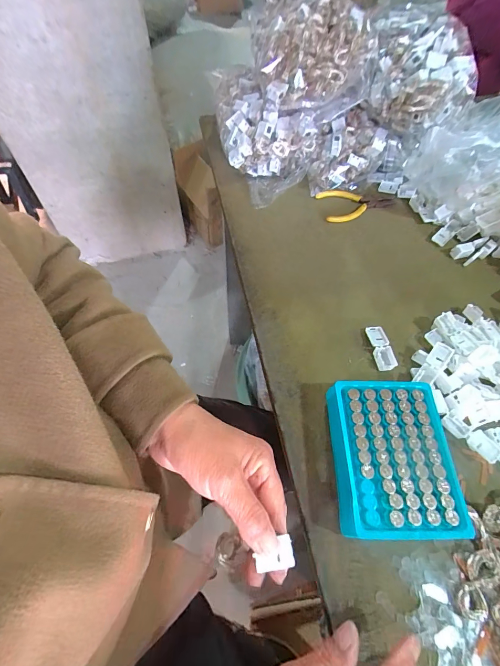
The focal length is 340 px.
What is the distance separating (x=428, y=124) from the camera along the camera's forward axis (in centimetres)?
44.5

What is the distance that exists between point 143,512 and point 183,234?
3.925 ft

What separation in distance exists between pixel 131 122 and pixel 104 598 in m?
1.013

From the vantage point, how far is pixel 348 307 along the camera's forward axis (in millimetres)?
408

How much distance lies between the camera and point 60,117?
841mm

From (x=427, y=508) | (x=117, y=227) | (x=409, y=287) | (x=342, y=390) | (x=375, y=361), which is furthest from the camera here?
(x=117, y=227)

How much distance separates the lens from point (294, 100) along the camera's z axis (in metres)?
0.418

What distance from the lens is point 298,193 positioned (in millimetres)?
511

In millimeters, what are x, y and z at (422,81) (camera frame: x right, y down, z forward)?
(211, -309, 411)

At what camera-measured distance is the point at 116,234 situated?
121.9 centimetres

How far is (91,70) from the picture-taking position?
0.768 meters

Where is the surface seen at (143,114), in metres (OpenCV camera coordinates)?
(-0.277, -0.572, 0.875)

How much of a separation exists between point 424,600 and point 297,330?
263 mm

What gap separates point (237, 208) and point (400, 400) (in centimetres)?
33.8

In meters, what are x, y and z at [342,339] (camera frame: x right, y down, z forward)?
(0.107, 0.008, 0.388)

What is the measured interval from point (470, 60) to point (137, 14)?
0.680 metres

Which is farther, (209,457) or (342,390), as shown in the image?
(342,390)

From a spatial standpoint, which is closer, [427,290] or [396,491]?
[396,491]

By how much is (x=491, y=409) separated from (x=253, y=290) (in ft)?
0.926

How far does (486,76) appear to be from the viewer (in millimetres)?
920

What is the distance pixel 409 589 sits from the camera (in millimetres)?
271

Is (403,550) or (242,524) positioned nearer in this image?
(242,524)

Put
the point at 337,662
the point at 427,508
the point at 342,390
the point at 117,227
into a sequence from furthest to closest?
the point at 117,227
the point at 342,390
the point at 427,508
the point at 337,662
